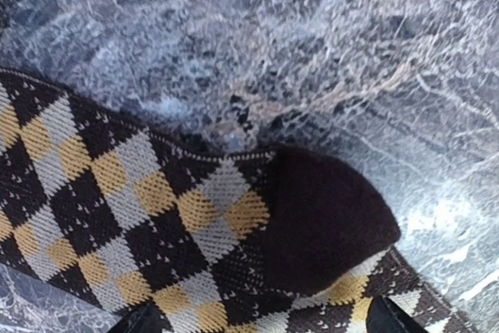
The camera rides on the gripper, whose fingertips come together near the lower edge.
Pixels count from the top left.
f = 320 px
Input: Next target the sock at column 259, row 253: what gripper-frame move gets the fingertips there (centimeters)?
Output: The move is 0.2 centimetres left, 1.5 centimetres up and 1.6 centimetres forward.
